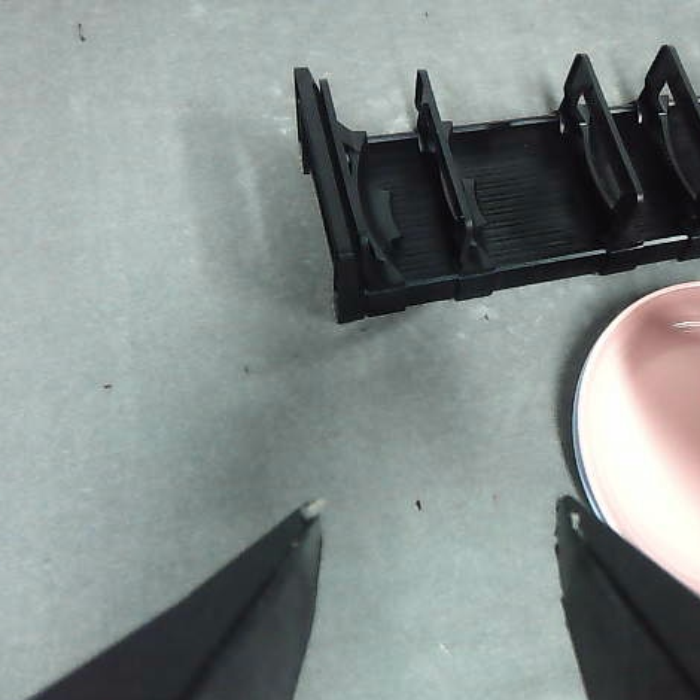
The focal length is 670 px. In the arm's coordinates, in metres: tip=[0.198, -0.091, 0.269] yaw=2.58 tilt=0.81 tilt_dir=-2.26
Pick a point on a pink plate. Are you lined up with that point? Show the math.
Pink plate: pixel (665, 475)
Going straight down, the gripper lands at: (380, 623)
Gap right in the image ≈ 0.161 m
Gap up in the image ≈ 0.079 m
Image right, in the arm's axes = (cos(yaw), sin(yaw)) = (cos(2.58), sin(2.58)) = (-0.846, 0.533)
Image up, in the arm's axes = (-sin(yaw), cos(yaw)) = (-0.533, -0.846)
Move = gap right × image right + gap up × image up = 0.161 × (-0.846, 0.533) + 0.079 × (-0.533, -0.846) = (-0.178, 0.019) m
Goal = tip + move = (0.198, -0.091) + (-0.178, 0.019) = (0.020, -0.072) m
Distance to move = √((-0.178)² + 0.019²) = 0.179 m
Lined up (within 0.02 m)? 0.179 ≥ 0.02, so no
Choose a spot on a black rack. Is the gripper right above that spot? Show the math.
Black rack: pixel (589, 194)
Going straight down, the gripper lands at: (380, 623)
Gap right in the image ≈ 0.126 m
Gap up in the image ≈ 0.260 m
Image right, in the arm's axes = (cos(yaw), sin(yaw)) = (cos(2.58), sin(2.58)) = (-0.846, 0.533)
Image up, in the arm's axes = (-sin(yaw), cos(yaw)) = (-0.533, -0.846)
Move = gap right × image right + gap up × image up = 0.126 × (-0.846, 0.533) + 0.260 × (-0.533, -0.846) = (-0.245, -0.153) m
Goal = tip + move = (0.198, -0.091) + (-0.245, -0.153) = (-0.047, -0.244) m
Distance to move = √((-0.245)² + (-0.153)²) = 0.289 m
Lined up (within 0.02 m)? 0.289 ≥ 0.02, so no
